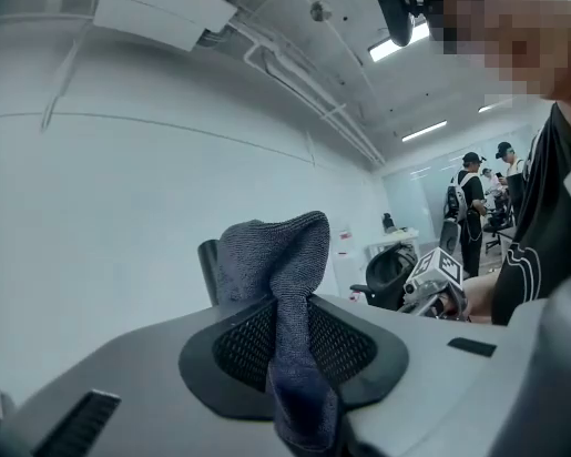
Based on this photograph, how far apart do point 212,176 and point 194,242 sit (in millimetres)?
484

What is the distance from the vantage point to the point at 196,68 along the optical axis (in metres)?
1.116

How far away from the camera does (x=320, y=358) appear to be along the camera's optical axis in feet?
0.293

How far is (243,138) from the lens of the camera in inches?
55.02

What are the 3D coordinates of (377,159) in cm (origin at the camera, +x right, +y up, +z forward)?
(261.5, 192.8, 411.8)

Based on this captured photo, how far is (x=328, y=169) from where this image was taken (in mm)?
2531

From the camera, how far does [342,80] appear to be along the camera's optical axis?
236.5 cm

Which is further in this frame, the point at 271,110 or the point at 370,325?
the point at 271,110

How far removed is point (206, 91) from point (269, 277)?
71.85 inches

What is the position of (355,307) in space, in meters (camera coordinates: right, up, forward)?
(0.039, -0.046, 0.088)

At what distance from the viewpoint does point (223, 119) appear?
127.3 centimetres

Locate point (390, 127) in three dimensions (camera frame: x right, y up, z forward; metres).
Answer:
(2.992, 2.819, 3.735)

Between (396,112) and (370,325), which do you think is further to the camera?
(396,112)

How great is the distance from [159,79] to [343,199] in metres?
2.766

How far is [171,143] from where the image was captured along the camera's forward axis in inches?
36.10

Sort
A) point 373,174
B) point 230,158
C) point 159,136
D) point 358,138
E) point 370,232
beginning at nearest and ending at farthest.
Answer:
point 159,136 → point 230,158 → point 358,138 → point 370,232 → point 373,174

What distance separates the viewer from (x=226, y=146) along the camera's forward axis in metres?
1.248

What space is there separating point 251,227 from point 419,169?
5.587m

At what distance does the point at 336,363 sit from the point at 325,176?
2.504m

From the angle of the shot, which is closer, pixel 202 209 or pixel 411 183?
pixel 202 209

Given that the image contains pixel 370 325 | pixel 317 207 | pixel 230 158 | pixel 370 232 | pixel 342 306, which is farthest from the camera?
pixel 370 232

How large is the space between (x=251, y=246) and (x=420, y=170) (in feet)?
18.337

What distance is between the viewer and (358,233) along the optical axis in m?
2.752
